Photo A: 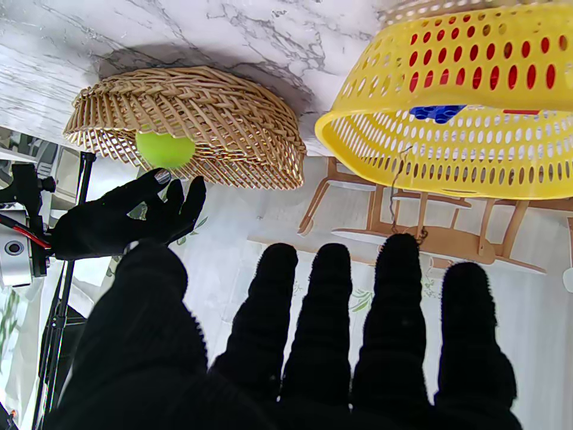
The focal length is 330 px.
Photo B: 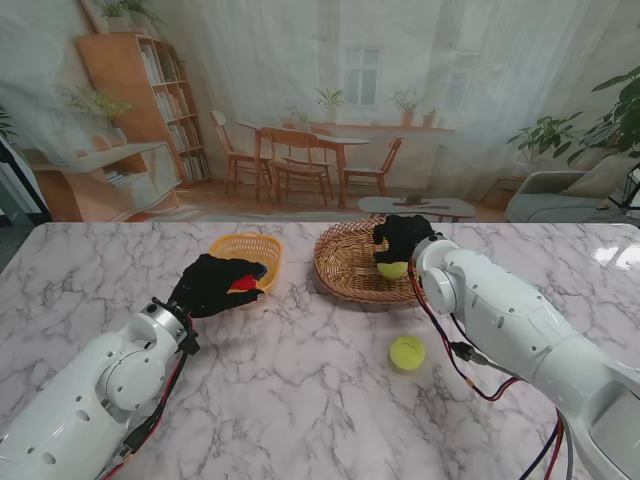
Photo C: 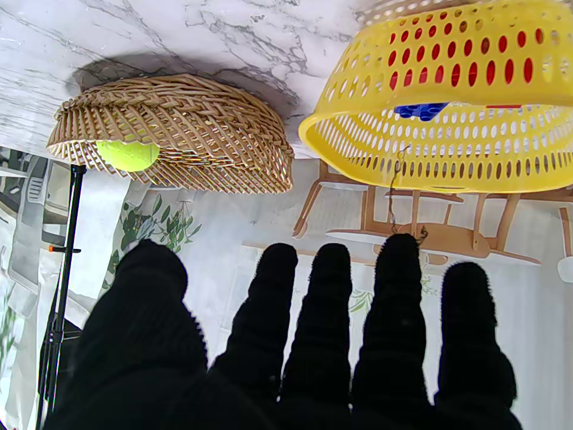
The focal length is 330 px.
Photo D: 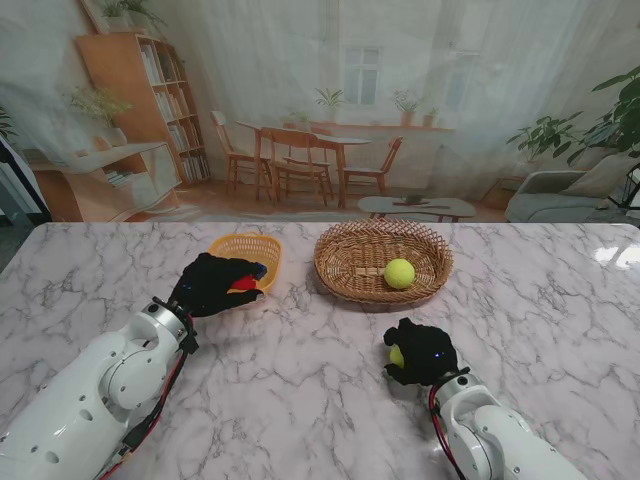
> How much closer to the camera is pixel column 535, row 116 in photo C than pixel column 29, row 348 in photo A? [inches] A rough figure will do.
47 inches
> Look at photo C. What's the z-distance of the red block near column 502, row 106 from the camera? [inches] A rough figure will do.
roughly 5 inches
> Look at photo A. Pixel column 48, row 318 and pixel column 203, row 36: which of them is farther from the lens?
pixel column 48, row 318
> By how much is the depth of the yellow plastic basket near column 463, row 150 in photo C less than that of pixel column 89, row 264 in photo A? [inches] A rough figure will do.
40 inches
